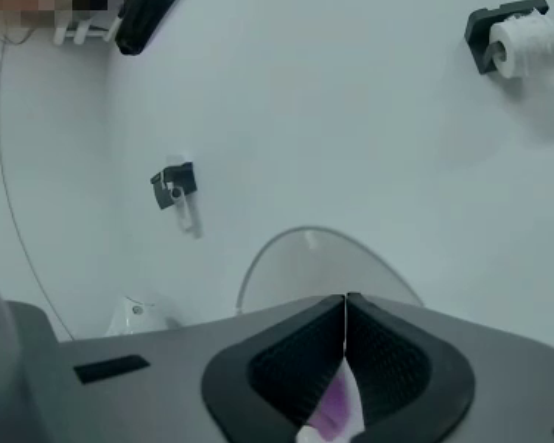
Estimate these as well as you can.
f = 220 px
the paper-roll holder at (479, 40) depth from viewpoint: 0.22 m
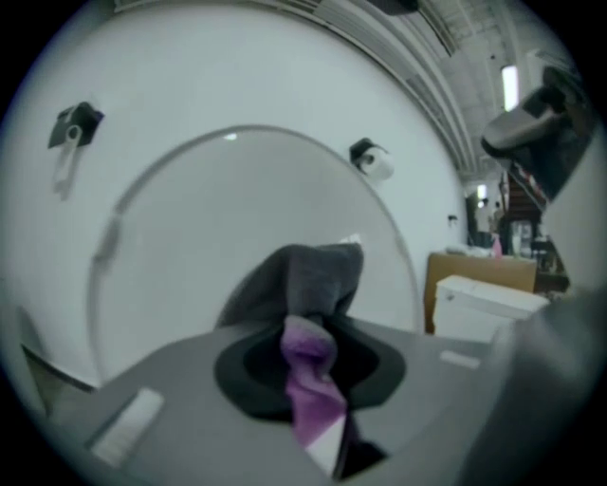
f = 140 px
the spot at (403, 153) depth from viewpoint: 0.74 m
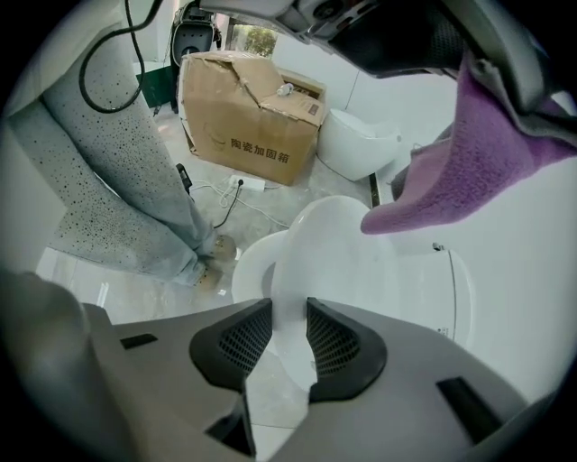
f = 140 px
the spot at (256, 239) depth from viewpoint: 0.69 m
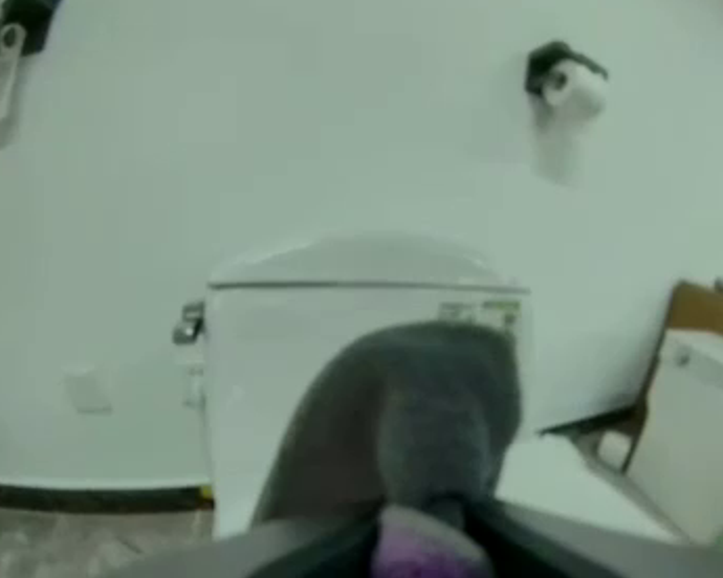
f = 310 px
the cloth at (420, 426) depth from viewpoint: 0.09 m
